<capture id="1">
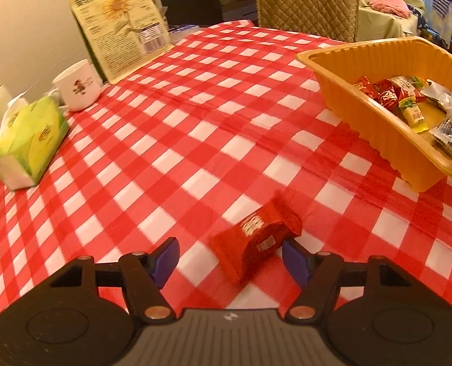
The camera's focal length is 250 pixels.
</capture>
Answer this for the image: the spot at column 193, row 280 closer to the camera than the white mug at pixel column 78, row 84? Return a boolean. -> true
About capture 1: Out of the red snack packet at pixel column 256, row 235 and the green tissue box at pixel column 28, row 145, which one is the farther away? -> the green tissue box
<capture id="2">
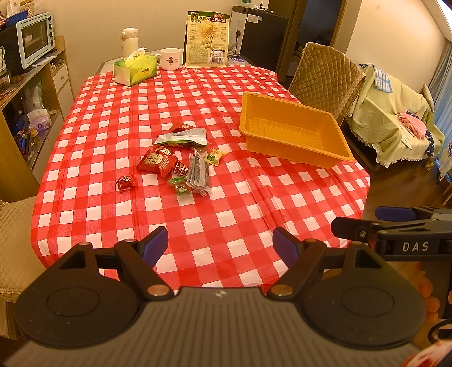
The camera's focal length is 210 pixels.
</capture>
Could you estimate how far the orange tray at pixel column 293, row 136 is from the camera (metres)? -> 0.546m
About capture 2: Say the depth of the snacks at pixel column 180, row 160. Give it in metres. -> 0.424m
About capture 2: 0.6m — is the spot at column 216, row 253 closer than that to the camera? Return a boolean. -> true
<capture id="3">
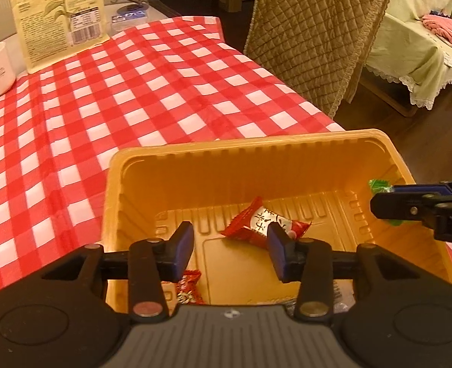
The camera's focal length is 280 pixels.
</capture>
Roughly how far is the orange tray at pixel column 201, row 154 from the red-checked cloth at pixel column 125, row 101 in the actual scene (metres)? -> 0.208m
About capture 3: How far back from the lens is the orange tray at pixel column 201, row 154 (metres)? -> 0.244m
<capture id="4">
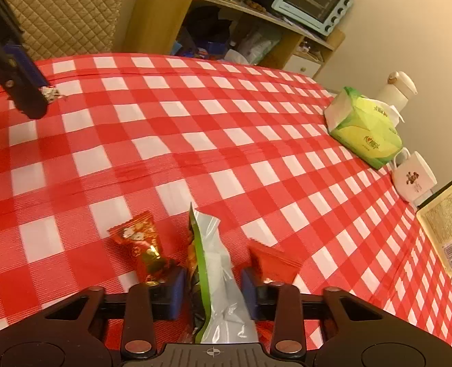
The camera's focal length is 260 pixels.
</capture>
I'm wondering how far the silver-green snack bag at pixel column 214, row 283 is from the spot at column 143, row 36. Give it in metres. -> 0.905m
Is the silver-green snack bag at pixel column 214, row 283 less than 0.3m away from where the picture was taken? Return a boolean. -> true
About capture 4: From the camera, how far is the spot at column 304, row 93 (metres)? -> 0.503m
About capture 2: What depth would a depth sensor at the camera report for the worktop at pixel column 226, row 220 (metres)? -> 0.346m
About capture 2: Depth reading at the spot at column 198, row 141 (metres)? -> 0.450m
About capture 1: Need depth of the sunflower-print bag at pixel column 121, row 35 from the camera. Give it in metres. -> 0.442m
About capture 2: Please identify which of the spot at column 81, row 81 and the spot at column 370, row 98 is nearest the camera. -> the spot at column 81, row 81
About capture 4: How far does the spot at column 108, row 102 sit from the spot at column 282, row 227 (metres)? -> 0.199m
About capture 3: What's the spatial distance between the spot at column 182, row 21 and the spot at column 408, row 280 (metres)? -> 0.645m
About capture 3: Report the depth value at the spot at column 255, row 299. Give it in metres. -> 0.231m
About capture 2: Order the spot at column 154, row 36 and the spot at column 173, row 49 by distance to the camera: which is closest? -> the spot at column 173, row 49
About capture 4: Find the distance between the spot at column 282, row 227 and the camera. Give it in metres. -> 0.218m
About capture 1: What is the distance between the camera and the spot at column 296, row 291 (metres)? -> 0.154m
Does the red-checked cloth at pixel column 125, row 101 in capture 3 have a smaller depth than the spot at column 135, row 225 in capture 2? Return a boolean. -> false
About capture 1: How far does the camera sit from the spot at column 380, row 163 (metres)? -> 0.204m
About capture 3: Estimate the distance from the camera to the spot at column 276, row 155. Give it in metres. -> 0.256m
